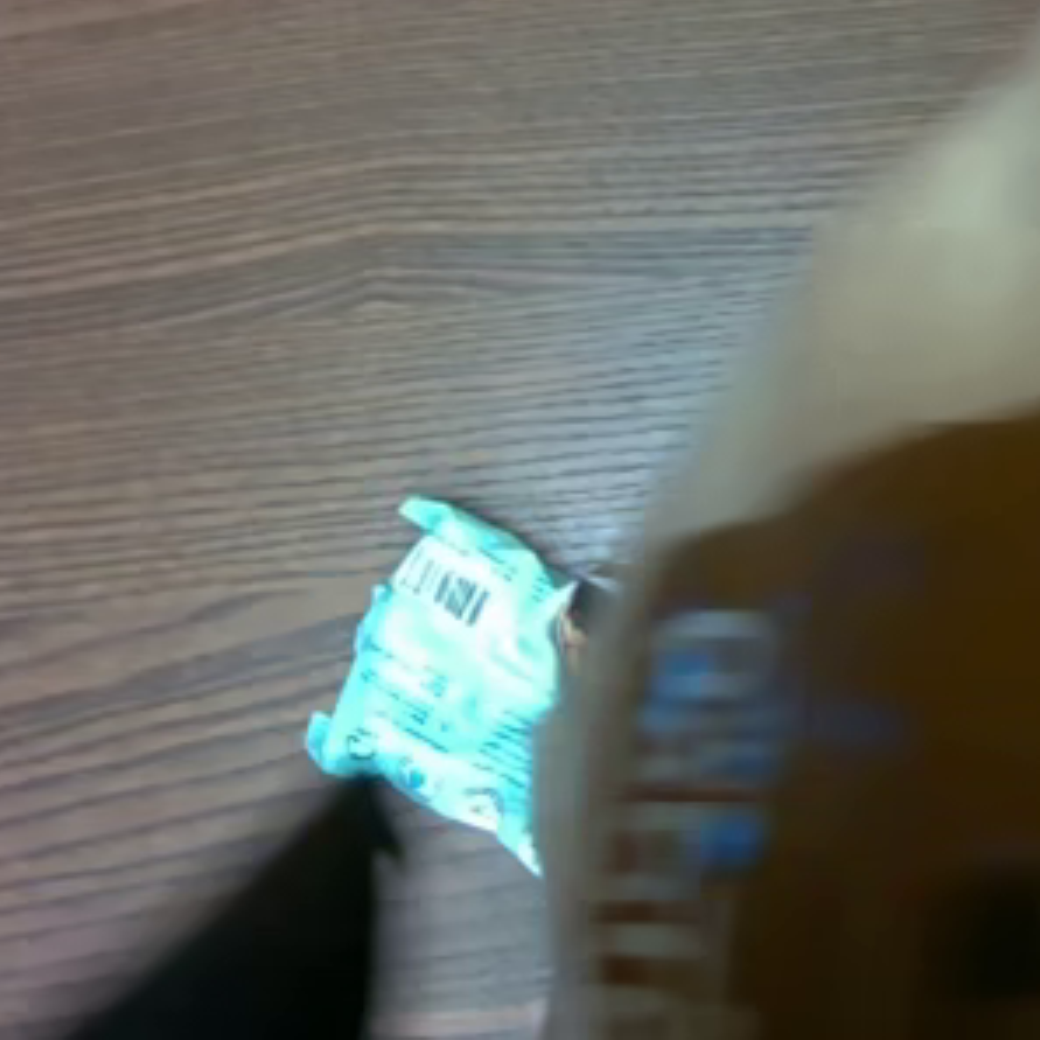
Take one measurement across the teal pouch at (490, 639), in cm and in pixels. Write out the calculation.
Actual span ≈ 7.3 cm
Opposite edges: (421, 802), (528, 551)
Apparent span = √((528 - 421)² + (802 - 551)²) = 273 px
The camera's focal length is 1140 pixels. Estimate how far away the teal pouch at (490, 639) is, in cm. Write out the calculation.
Distance from the camera = focal length × actual span / apparent span = 1140 × 7.3 / 273 = 30.5 cm
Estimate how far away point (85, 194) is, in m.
0.342
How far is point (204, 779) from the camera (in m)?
0.322
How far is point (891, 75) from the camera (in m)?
0.338
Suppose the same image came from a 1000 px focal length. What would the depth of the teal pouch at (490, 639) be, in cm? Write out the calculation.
Distance from the camera = focal length × actual span / apparent span = 1000 × 7.3 / 273 = 26.7 cm
